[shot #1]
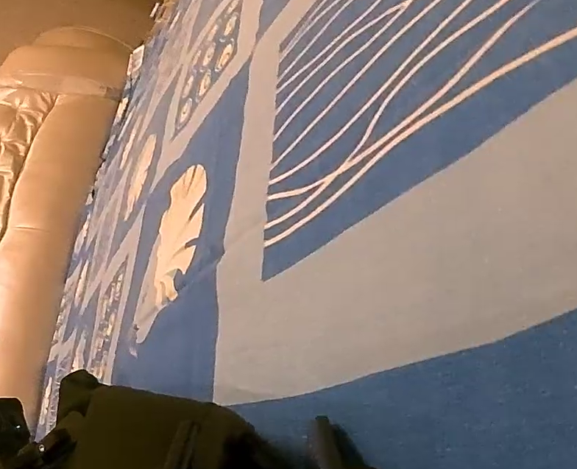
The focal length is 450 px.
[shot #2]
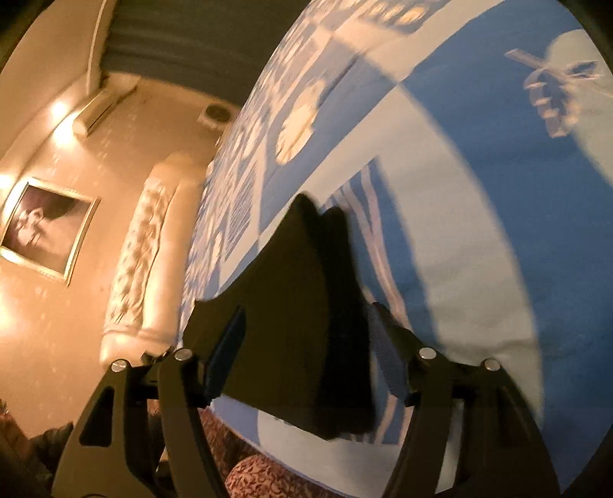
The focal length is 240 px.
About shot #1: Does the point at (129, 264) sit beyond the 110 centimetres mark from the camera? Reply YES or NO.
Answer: NO
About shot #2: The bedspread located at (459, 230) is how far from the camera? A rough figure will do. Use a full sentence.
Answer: Seen from the camera, the bedspread located at (459, 230) lies at a depth of 8 centimetres.
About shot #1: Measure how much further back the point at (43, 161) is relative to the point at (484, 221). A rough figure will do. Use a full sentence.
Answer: The offset in depth of the point at (43, 161) relative to the point at (484, 221) is 129 centimetres.
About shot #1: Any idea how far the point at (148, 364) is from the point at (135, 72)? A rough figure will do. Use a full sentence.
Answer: distance from the point at (148, 364) to the point at (135, 72) is roughly 147 centimetres
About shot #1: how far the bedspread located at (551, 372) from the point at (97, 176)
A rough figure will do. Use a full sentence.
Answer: A string stretched from the bedspread located at (551, 372) to the point at (97, 176) would measure 148 centimetres.
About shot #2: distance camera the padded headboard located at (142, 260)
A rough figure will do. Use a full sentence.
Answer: The padded headboard located at (142, 260) sits 142 centimetres from the camera.
